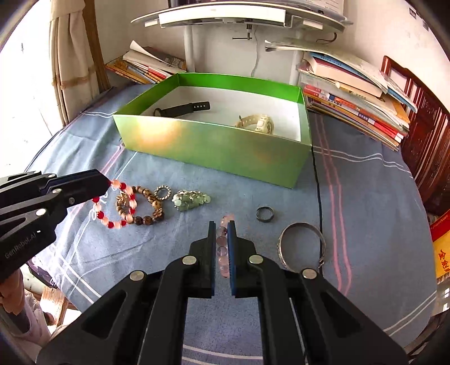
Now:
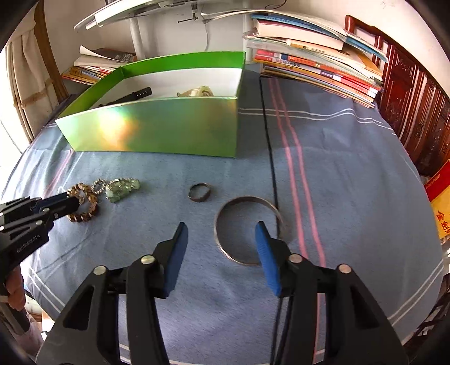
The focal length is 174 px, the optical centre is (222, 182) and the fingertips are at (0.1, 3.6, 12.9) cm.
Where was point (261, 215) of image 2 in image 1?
[311, 238]
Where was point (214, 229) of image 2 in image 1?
[278, 247]
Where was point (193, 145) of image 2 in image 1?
[256, 172]
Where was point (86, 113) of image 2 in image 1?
[149, 118]
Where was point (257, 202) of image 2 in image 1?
[308, 228]
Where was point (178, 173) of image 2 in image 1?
[245, 194]
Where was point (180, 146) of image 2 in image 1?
[244, 170]
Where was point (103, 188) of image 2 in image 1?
[168, 195]
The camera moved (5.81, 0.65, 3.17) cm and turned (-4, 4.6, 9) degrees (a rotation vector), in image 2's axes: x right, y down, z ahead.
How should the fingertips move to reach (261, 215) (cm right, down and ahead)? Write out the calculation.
Same point in image 1: (311, 238)
Lens distortion: too large to triangulate
Estimated depth ≈ 14.8 cm
Right of the camera ≈ 3.5 cm
Down from the camera ≈ 2.9 cm
From the fingertips = (right, down, depth) − fingertips = (3.5, 2.9, 14.8) − (0.1, 3.6, 12.9) = (3.4, -0.7, 1.9) cm
Is that point where the fingertips would close? no
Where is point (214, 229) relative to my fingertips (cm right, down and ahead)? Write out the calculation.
Same point in image 1: (278, 247)
Lens distortion: too large to triangulate
Estimated depth ≈ 14.1 cm
Right of the camera = (x − centre x) × depth / focal length = (214 − 222) × 14.1 / 174 = -0.6 cm
Down from the camera = (y − centre y) × depth / focal length = (229 − 182) × 14.1 / 174 = 3.8 cm
From the fingertips = (right, down, depth) − fingertips = (-0.6, 3.8, 14.1) − (0.1, 3.6, 12.9) = (-0.7, 0.2, 1.2) cm
Is that point where the fingertips would close? maybe
